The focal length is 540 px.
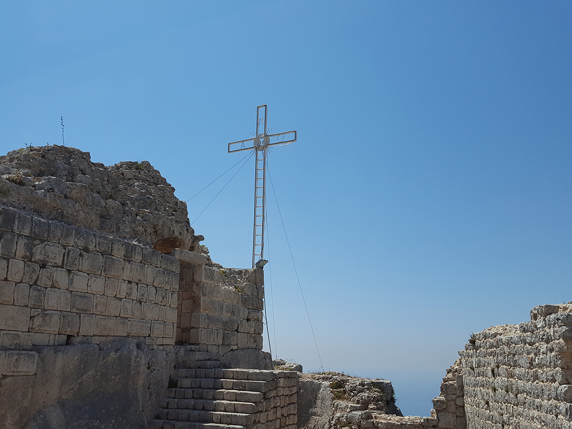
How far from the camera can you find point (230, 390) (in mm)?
9575

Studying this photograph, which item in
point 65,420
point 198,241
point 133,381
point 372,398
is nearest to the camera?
point 65,420

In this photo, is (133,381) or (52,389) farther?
(133,381)

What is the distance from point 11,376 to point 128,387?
225 cm

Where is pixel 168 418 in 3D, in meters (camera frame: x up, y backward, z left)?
(-3.56, -9.30, 2.06)

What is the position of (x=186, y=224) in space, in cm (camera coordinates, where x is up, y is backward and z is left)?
(-21, -1152, 214)

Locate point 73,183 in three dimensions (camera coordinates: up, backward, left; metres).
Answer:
(0.53, -9.01, 3.63)

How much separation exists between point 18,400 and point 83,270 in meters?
2.17

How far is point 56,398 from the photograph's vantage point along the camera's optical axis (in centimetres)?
780

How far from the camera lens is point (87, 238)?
8.72 meters

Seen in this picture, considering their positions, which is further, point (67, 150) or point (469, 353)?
point (469, 353)

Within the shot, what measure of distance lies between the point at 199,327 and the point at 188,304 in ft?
1.85

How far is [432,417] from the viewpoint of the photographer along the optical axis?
43.3ft

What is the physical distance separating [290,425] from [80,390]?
4313 mm

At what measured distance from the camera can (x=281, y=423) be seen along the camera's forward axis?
10.2 meters

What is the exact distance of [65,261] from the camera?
8.26m

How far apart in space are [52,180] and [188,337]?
4388 mm

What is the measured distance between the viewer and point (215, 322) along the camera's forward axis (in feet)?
37.9

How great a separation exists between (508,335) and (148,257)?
6.68 m

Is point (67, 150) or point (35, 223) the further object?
point (67, 150)

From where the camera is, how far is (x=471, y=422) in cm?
1230

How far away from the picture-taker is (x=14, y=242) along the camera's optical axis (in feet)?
24.5

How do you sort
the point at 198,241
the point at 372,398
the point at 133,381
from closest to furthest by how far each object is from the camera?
1. the point at 133,381
2. the point at 198,241
3. the point at 372,398
